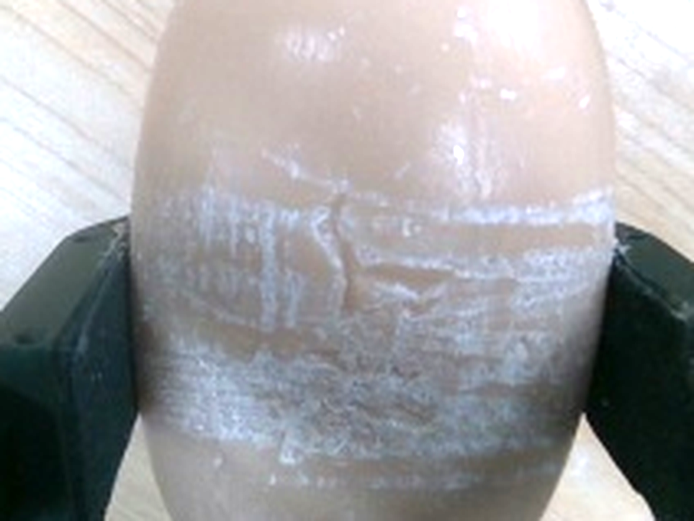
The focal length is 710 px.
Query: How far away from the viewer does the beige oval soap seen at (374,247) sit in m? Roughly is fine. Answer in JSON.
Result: {"result_m": 0.07}
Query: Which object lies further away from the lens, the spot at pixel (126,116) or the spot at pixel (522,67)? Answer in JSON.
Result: {"result": "spot at pixel (126,116)"}
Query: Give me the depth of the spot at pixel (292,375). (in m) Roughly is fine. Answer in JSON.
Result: {"result_m": 0.07}
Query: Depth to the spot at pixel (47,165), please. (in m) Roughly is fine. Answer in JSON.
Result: {"result_m": 0.13}
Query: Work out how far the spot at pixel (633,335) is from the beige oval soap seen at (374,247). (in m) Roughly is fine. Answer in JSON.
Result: {"result_m": 0.03}
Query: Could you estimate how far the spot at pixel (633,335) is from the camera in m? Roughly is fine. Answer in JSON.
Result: {"result_m": 0.08}
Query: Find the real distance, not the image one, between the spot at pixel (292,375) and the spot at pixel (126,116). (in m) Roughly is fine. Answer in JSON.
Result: {"result_m": 0.08}
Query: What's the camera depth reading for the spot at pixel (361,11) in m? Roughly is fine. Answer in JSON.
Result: {"result_m": 0.07}
